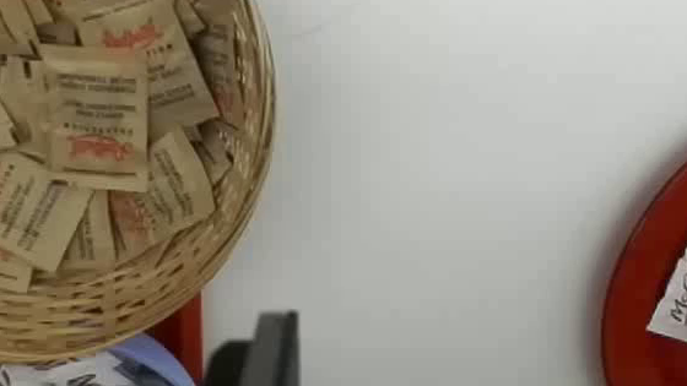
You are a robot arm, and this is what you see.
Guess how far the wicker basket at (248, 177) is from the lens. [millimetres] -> ~394 mm.
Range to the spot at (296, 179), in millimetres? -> ~477 mm.
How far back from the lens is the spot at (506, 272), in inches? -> ~20.1 in.
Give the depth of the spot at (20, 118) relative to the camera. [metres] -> ~0.387 m.
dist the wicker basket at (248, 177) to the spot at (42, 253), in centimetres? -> ~10.0 cm.
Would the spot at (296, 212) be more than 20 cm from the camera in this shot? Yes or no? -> Yes.
